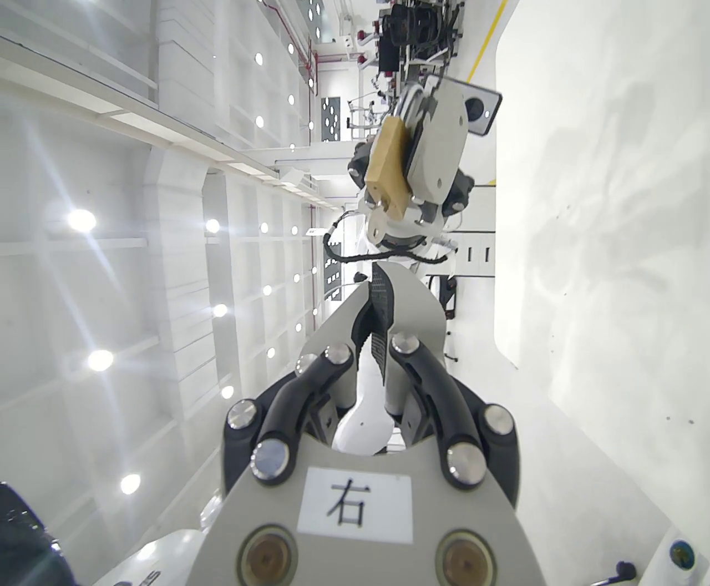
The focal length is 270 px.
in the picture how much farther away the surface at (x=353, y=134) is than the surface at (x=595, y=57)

About 5.87m.

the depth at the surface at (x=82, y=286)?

About 2.51m.

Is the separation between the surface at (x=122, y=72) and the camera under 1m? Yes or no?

No.

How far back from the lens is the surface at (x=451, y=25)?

About 3.61m.

